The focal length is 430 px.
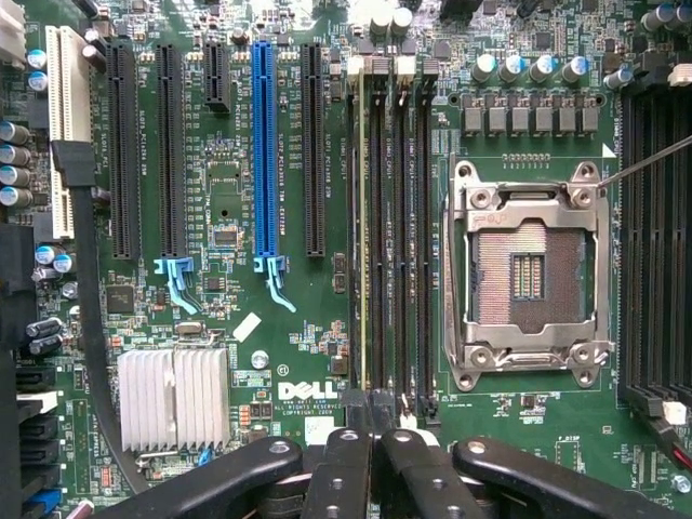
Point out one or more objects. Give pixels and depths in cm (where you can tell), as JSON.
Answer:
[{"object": "ram", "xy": [363, 238], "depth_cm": 18.1}, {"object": "socket", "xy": [526, 275], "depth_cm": 19.2}, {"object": "finned heatsink", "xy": [172, 398], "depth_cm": 18.3}, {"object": "black cable", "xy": [88, 303]}]

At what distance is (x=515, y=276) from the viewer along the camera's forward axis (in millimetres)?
191

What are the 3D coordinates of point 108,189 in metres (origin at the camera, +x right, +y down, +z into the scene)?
(-0.105, -0.033, 0.188)

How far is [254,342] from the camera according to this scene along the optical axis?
7.55 inches

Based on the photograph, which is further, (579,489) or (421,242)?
(421,242)

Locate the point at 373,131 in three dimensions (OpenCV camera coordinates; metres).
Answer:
(0.013, -0.059, 0.187)

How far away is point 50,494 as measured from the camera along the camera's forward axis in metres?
0.19

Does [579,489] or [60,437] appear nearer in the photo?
[579,489]

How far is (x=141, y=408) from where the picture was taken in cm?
18.2

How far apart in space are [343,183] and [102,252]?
112 mm

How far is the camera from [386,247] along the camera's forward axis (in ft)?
0.62

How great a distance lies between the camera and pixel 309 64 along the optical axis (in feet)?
0.59

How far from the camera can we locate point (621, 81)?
0.18 metres

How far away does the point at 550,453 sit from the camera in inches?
7.79

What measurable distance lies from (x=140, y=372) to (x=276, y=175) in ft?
0.34

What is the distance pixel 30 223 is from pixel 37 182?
1.8 cm

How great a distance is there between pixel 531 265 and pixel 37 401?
225mm
